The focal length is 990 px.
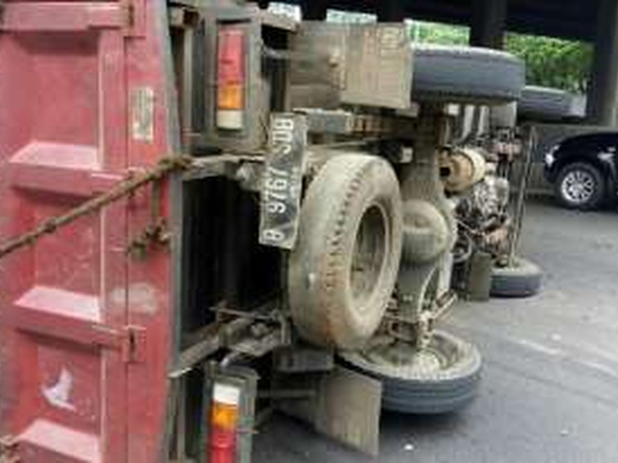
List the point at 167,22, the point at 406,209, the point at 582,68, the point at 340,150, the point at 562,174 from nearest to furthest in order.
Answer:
the point at 167,22 < the point at 340,150 < the point at 406,209 < the point at 562,174 < the point at 582,68

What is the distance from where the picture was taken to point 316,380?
3.97 meters

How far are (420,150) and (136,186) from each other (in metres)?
2.05

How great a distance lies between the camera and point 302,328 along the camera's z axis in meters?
3.30

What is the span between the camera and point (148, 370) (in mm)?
2993

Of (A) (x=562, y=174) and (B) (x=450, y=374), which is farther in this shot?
(A) (x=562, y=174)

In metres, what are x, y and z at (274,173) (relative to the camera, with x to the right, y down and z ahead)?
(-0.10, -0.18, 2.99)

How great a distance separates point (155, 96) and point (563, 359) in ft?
12.3

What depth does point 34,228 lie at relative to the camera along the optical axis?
124 inches

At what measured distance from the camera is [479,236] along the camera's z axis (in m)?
6.74

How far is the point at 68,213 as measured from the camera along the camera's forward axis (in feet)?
9.89

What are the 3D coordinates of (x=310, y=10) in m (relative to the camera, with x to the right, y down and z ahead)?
(0.05, -5.85, 26.27)

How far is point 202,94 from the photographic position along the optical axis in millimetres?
3071

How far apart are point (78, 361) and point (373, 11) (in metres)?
26.0

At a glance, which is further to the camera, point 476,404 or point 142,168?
point 476,404

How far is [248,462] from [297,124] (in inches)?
43.3

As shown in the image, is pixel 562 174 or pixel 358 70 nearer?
pixel 358 70

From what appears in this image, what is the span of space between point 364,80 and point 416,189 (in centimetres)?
93

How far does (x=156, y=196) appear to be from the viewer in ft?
9.45

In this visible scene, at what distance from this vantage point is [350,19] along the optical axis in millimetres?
4477

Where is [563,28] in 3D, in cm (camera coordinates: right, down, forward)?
(871, -697, 3409)

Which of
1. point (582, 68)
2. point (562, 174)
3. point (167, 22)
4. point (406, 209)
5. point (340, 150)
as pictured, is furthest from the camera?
point (582, 68)

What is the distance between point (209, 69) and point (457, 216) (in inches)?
137
